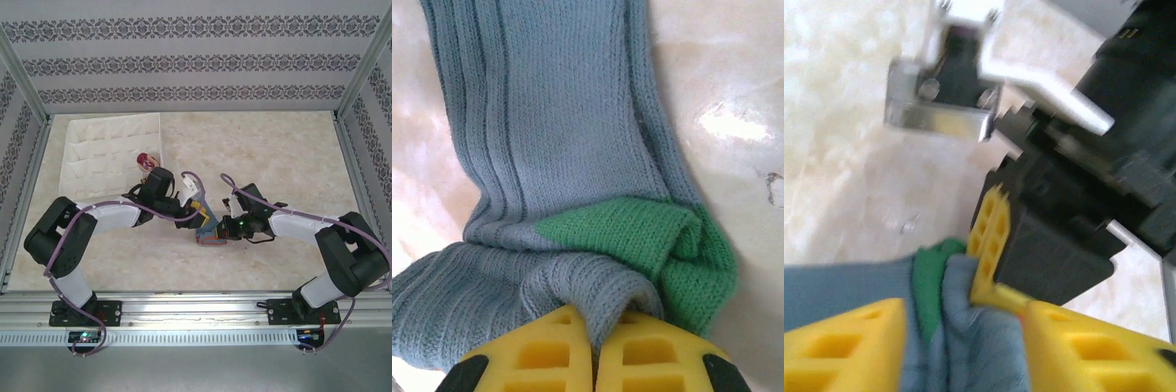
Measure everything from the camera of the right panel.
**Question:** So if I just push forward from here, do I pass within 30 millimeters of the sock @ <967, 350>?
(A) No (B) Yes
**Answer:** A

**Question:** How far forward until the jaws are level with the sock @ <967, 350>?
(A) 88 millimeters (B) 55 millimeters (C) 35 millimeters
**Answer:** C

